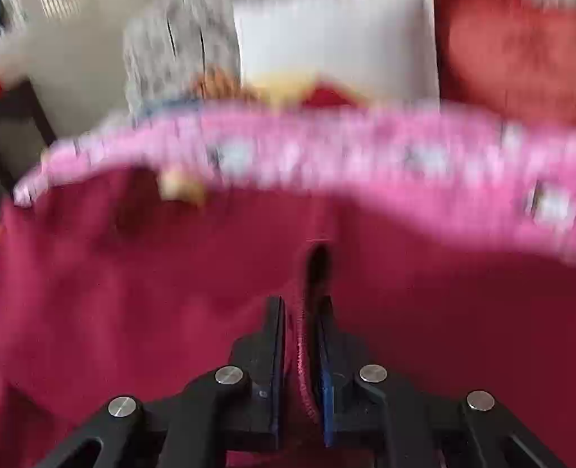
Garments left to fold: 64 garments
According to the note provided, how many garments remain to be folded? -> There are 64 garments left to fold.
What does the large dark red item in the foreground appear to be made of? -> It appears to be made of soft woven or knitted fabric.
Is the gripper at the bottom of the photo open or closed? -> Closed on some fabric
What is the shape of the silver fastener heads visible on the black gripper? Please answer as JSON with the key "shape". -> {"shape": "round"}
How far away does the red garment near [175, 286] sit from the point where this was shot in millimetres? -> 216 millimetres from the camera.
